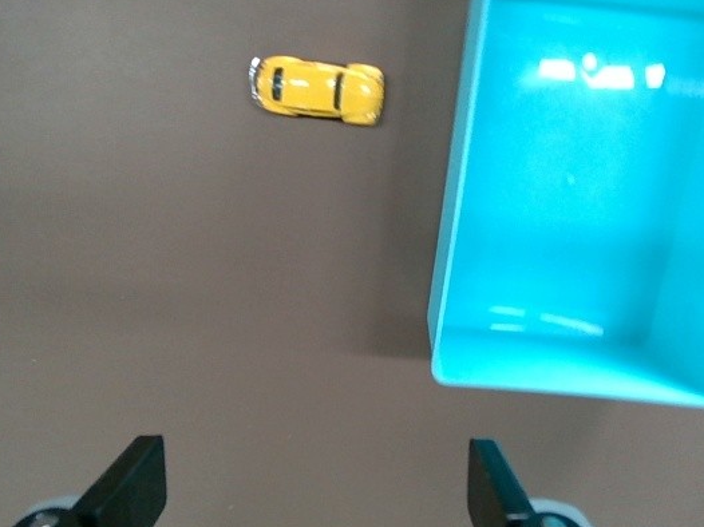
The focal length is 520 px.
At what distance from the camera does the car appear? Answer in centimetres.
42.3 centimeters
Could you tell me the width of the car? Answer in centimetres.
4.4 centimeters
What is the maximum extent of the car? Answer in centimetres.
11.7 centimeters
